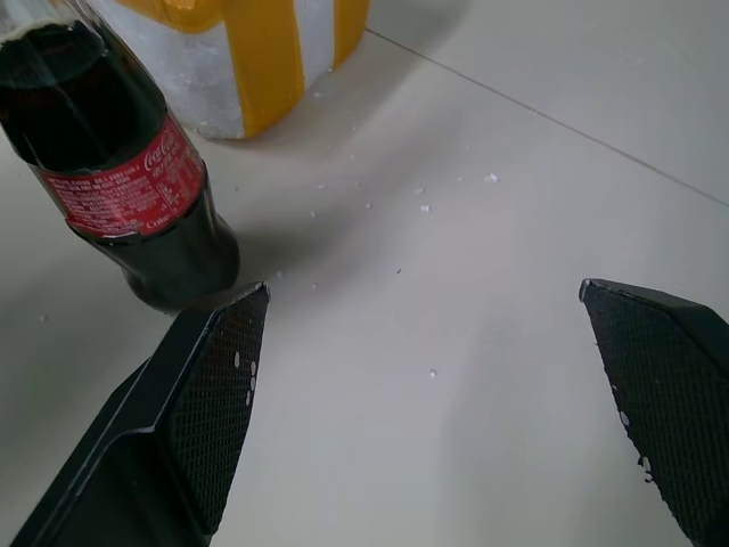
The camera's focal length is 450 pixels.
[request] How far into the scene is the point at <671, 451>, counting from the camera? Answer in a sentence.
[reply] The point at <671, 451> sits about 0.072 m away.
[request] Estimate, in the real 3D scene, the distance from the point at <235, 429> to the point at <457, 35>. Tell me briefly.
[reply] ~0.373 m
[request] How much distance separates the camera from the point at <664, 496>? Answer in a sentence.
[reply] It's roughly 0.074 m from the lens.
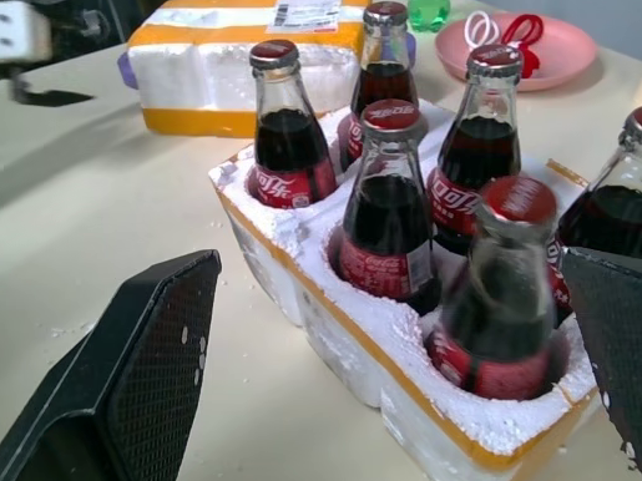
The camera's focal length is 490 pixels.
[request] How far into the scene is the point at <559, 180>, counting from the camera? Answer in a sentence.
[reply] The point at <559, 180> sits about 0.304 m away.
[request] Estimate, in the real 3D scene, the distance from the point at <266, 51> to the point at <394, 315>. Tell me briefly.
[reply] ~0.159 m
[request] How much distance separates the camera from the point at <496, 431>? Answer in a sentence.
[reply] It's roughly 0.197 m from the lens.
